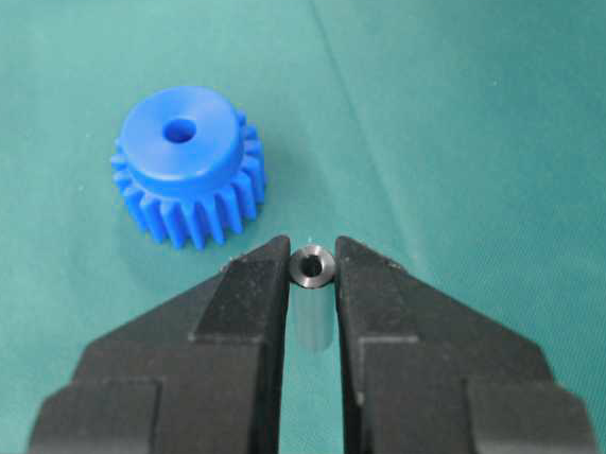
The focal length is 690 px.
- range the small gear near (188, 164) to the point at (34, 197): 93 mm
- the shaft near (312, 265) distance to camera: 161 mm
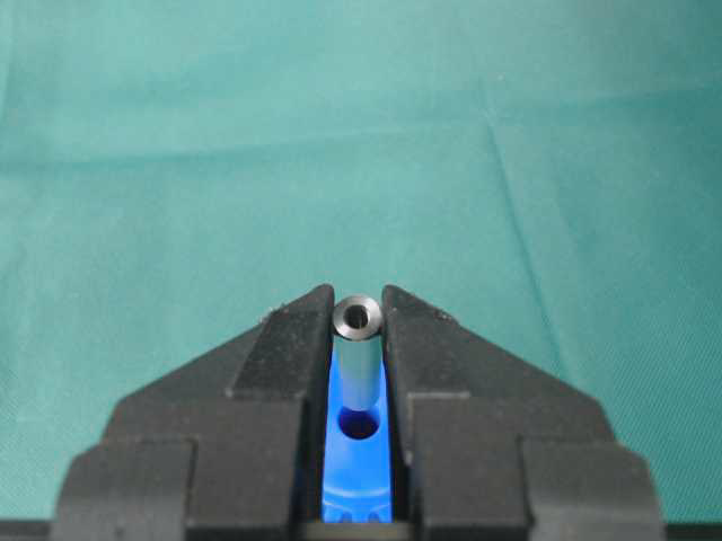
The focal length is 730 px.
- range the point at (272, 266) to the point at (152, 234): 56 mm
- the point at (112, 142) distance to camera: 350 mm
